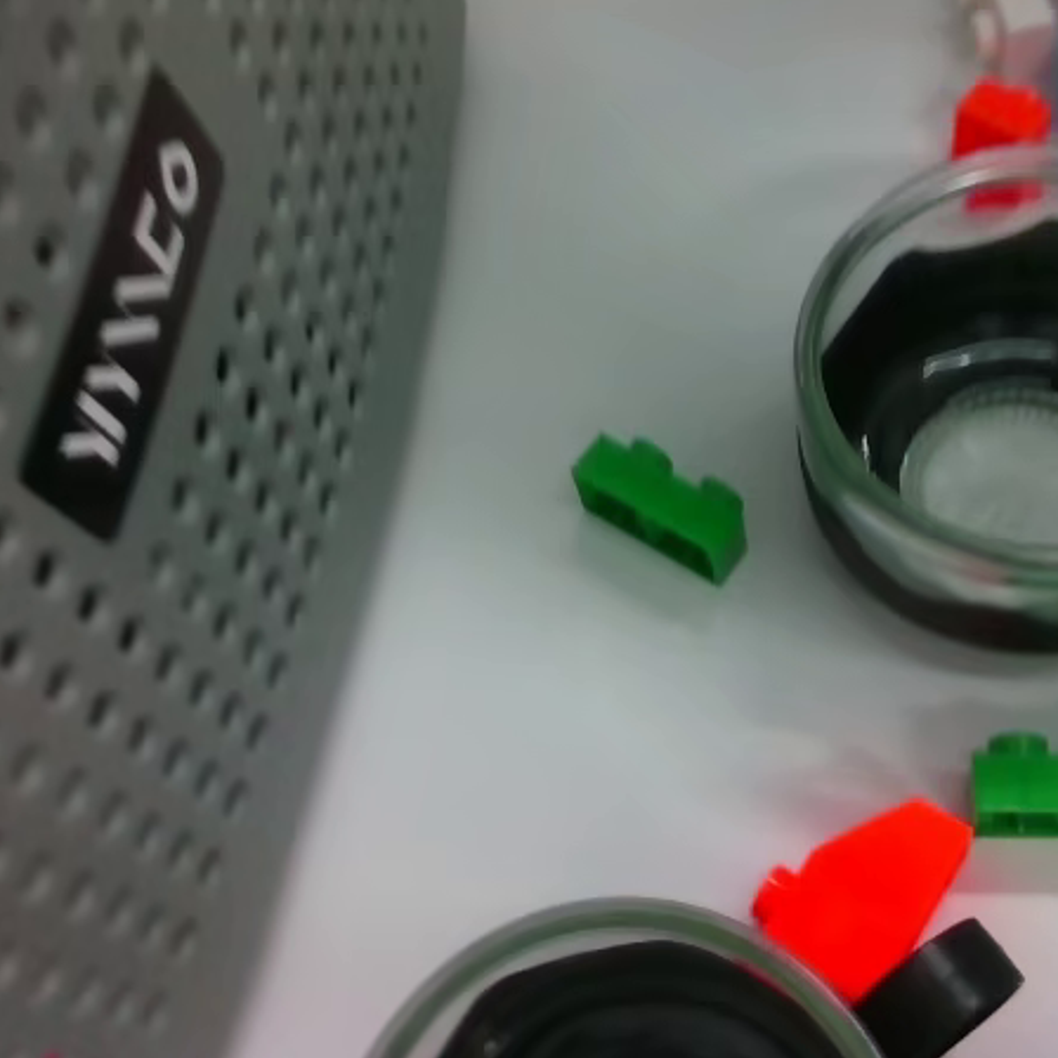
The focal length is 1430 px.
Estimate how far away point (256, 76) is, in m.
0.206
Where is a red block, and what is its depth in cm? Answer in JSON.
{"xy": [851, 912], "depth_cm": 21.8}
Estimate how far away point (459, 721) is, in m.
0.256
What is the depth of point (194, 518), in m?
0.196
